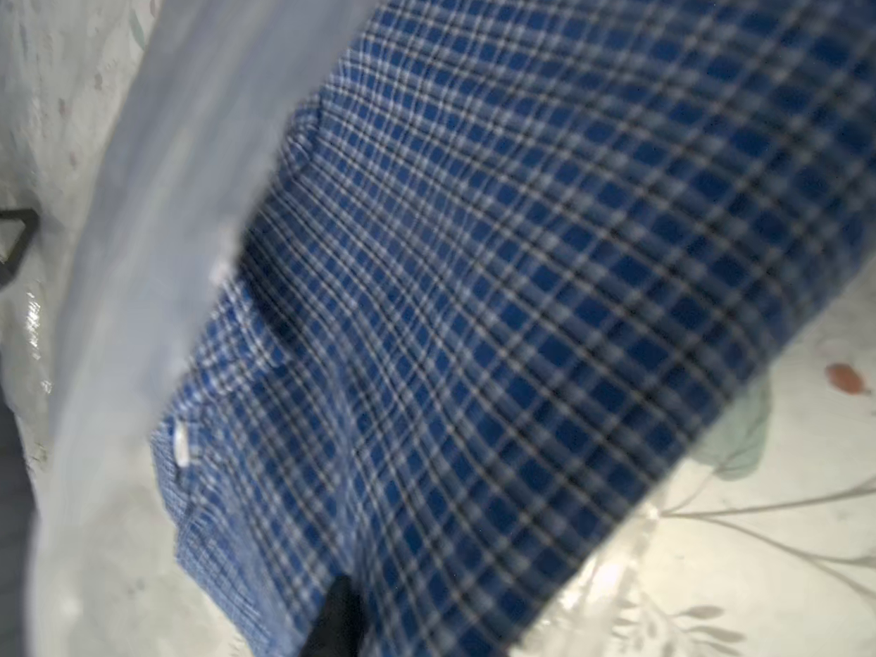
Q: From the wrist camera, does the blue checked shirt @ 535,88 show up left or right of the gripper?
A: Right.
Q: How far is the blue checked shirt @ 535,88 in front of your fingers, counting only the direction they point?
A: 4.5 centimetres.
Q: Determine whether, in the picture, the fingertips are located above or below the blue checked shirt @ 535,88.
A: Below.
